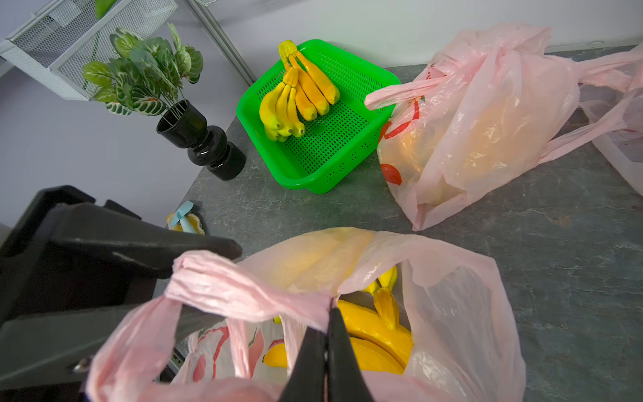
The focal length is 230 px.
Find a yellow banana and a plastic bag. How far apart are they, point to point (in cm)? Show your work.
Yellow banana: pixel (327, 87), depth ≈ 51.7 cm
Plastic bag: pixel (481, 113), depth ≈ 24.3 cm
Offset across the image ≈ 22.0 cm
Depth offset = 51.7 − 24.3 = 27.4 cm
Distance = √(offset across the image² + depth offset²) = √(22.0² + 27.4²) = 35.1 cm
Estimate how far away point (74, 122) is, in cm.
47.7
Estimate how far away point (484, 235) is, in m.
0.31
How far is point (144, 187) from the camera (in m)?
0.59
